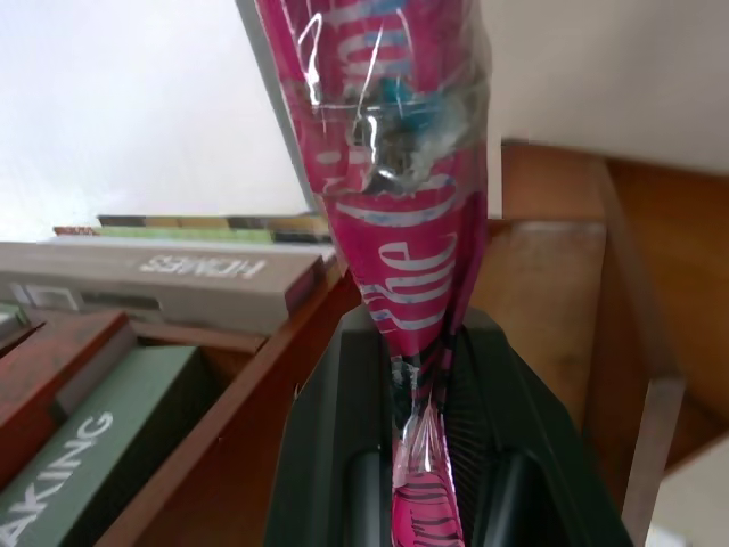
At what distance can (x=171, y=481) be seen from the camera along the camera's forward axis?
0.409 feet

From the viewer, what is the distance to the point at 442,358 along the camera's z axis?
2.94 inches

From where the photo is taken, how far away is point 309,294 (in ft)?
0.69

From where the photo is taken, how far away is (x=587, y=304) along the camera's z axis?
243 mm

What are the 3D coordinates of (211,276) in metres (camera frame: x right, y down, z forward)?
(-0.073, 0.000, 0.212)

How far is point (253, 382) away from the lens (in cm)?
15.9

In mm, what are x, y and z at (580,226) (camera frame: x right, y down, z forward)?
(109, -25, 227)

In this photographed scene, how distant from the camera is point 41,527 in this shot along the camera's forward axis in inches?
4.56

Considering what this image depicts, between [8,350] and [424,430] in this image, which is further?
[8,350]

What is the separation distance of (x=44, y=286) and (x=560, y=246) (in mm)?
281

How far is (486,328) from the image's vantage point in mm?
75

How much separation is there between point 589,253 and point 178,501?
213 mm

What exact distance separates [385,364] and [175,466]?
0.09 m

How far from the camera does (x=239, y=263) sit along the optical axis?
0.722 feet

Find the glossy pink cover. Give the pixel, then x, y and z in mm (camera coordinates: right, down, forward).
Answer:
(393, 229), at (4, -6, 59)

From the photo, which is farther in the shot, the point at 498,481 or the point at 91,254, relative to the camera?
the point at 91,254

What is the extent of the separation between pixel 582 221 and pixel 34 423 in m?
0.24

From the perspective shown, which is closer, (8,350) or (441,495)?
(441,495)
